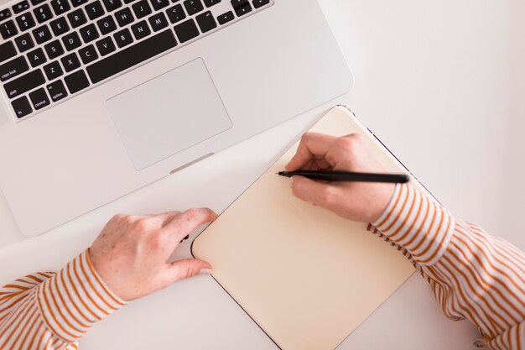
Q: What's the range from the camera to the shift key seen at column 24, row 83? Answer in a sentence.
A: The picture puts the shift key seen at column 24, row 83 at a depth of 24.7 inches.
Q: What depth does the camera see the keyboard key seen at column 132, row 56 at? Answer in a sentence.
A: From the lens, the keyboard key seen at column 132, row 56 is about 24.7 inches away.
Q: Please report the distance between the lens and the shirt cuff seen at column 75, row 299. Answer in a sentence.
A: The shirt cuff seen at column 75, row 299 sits 23.5 inches from the camera.
